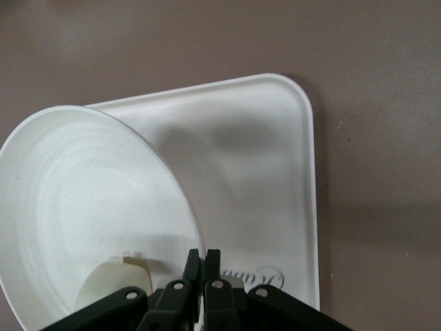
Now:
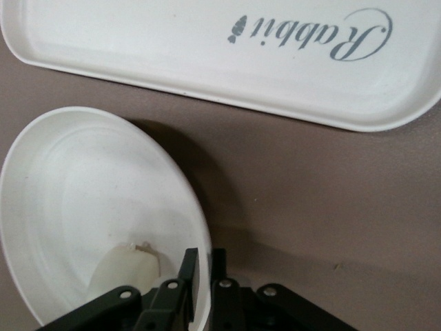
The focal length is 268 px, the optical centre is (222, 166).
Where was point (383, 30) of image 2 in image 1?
[279, 280]
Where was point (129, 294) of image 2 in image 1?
on the gripper
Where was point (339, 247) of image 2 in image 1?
out of view
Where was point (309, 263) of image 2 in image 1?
out of view
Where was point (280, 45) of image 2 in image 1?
hidden
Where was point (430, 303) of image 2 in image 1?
out of view
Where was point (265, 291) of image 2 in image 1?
on the gripper
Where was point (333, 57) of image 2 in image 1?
hidden
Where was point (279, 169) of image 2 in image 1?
out of view
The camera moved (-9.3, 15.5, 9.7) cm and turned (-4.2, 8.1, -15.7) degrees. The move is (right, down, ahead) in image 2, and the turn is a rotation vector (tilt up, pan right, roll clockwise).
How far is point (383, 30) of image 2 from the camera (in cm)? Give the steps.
Same point in image 1: (279, 280)
Lens distortion: small
Without the rotation = (279, 280) rotated by (4.2, -8.1, 15.7) degrees = (211, 262)
Shift in y = 262 - 30 = 232 px
Pixels from centre = 262 - 166 = 96 px
Depth = (focal length × move down - pixels from centre × move ahead) / shift = (268 × 15.5 - 96 × 9.7) / 232 = (4154 - 931.2) / 232 = 3222.8 / 232 = 13.9 cm
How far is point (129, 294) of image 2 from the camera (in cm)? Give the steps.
Same point in image 1: it moves with the camera, so can't triangulate
Depth by eye ≈ 11.0 cm
